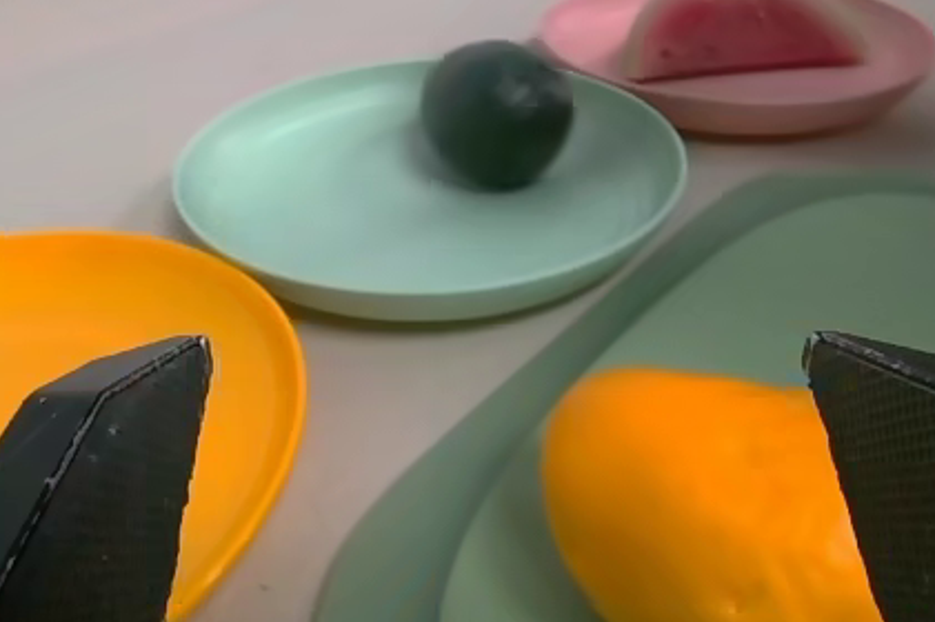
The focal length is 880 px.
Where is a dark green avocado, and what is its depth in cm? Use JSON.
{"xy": [498, 114], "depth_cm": 32.1}
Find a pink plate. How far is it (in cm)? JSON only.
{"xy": [876, 63], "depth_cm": 40.2}
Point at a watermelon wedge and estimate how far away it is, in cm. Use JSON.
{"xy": [747, 23], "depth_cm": 38.5}
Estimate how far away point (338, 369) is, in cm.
25.6
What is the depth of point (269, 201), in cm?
33.7
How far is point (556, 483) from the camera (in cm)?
15.9
